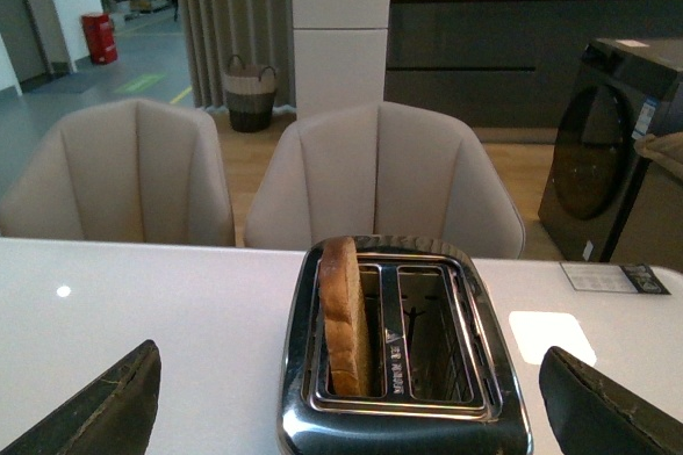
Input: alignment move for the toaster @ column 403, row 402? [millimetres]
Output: right 48 mm and down 147 mm
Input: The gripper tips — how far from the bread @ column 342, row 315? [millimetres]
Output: ~204 mm
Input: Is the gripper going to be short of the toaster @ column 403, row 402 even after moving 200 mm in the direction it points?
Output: no
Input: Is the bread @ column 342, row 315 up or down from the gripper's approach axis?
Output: down
